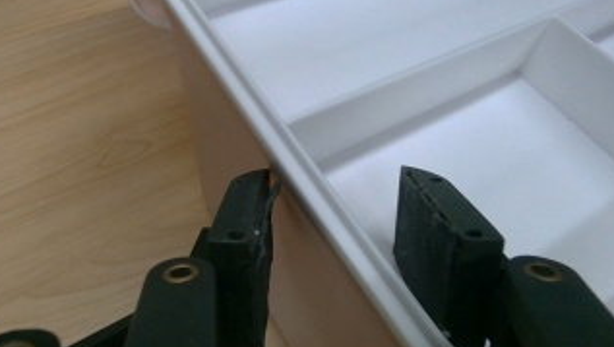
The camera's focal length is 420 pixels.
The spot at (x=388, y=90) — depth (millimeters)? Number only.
156
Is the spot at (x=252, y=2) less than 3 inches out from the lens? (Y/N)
N
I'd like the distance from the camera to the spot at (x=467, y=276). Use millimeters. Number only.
75
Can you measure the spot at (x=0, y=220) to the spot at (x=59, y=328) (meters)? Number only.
0.067
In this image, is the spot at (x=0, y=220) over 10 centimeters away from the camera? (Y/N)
Y
